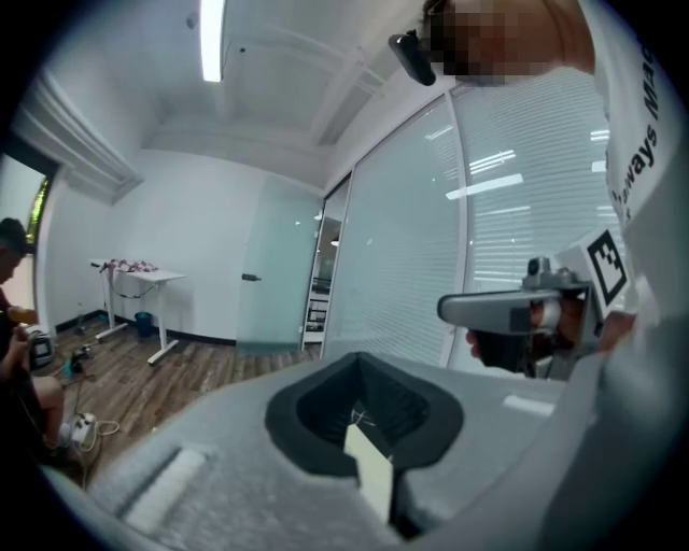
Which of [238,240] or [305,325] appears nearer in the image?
[238,240]

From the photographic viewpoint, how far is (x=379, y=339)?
0.836 metres

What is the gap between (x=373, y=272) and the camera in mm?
983

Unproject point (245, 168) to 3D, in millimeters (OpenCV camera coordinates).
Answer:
(-1439, -1457, 1785)

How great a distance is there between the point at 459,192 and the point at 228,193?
2.442 meters

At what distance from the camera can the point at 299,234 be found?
211.3 centimetres

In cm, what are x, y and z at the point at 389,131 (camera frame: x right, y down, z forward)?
(30.5, -111.7, 101.9)

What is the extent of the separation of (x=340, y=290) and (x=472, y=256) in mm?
986

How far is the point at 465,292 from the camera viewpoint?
1.628 feet

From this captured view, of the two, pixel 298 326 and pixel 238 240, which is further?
pixel 298 326

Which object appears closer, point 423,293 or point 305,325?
point 423,293

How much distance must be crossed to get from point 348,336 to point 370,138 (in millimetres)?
1756

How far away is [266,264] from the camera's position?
1.900 meters

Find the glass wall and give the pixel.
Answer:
[398, 258]

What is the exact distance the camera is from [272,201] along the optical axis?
6.238 feet

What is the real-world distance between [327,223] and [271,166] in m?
1.219

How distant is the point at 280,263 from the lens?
199.3cm

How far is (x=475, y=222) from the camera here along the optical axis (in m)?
0.492
